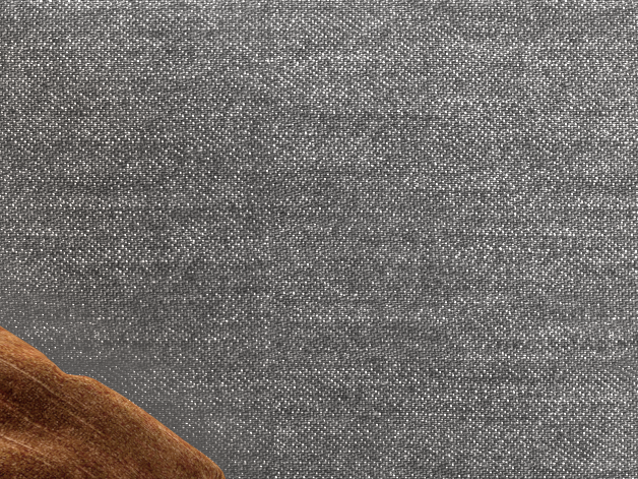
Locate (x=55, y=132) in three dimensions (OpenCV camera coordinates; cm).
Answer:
(-33, -13, 117)

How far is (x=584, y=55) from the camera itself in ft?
3.77

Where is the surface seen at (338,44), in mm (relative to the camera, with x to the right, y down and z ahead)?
(26, -250, 1171)

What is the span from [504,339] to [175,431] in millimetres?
443

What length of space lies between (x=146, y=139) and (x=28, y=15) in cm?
22

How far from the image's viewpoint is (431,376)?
116 centimetres

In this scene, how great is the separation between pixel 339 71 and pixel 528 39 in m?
0.25

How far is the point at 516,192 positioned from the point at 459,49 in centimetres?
20

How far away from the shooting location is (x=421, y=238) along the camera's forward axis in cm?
115

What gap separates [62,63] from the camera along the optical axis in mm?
1179

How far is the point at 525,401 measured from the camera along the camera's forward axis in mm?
1147

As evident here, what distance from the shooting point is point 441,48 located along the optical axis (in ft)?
3.82

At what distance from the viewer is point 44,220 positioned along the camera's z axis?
46.1 inches

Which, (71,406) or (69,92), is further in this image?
(69,92)

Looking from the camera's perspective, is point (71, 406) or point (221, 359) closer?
point (71, 406)

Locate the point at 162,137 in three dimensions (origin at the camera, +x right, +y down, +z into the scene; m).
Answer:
(-0.20, -0.13, 1.17)

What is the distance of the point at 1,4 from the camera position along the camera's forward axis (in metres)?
1.19

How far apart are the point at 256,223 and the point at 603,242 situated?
45 centimetres

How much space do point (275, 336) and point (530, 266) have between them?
0.34 meters

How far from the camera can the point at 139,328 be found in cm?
117

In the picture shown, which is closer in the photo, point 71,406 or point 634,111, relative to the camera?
point 71,406
